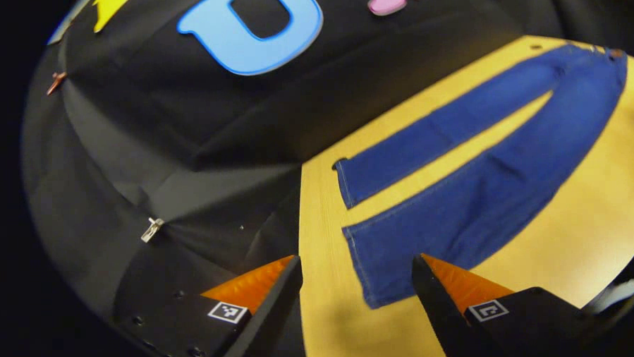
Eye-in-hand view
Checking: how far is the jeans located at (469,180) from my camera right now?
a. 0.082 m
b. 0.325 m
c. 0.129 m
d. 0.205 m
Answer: b
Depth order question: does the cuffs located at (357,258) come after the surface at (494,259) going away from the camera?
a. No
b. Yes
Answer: b
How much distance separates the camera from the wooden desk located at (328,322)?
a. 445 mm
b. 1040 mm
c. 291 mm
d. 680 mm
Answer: c
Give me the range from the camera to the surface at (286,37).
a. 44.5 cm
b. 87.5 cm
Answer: a
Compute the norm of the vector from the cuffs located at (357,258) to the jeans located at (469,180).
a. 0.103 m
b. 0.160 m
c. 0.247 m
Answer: c
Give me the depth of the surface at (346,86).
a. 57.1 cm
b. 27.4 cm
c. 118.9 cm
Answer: a
